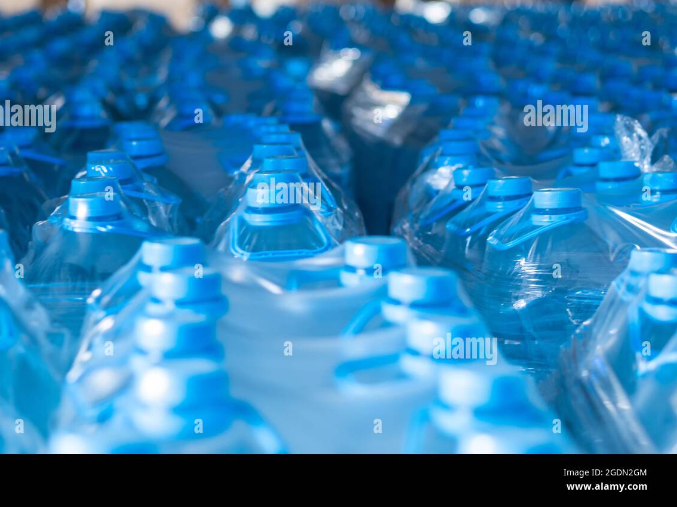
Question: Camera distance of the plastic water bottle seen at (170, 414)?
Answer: It's about 87.0 cm away.

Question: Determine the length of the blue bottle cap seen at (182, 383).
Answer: It's about 5.1 cm long.

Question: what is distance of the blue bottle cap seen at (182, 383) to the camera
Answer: 87.1 cm from the camera.

